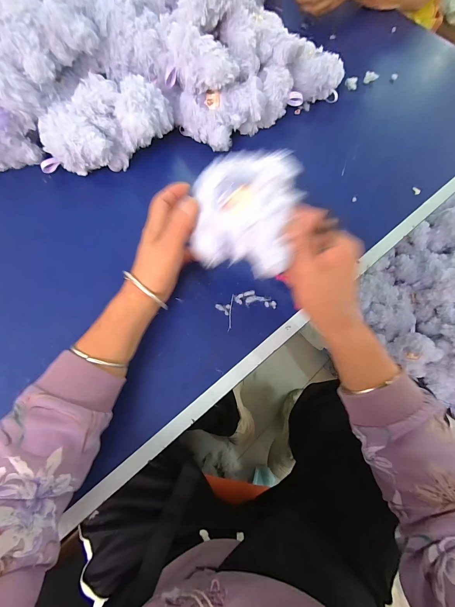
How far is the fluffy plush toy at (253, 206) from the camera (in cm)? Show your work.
Endpoints: (258, 151), (258, 278)
Real span ≈ 13.5 cm
Span in pixels = 278 − 151 = 127 px
Focal length ≈ 260 px
Distance from the camera = focal length × real span / span in pixels = 260 × 13.5 / 127 = 27.6 cm
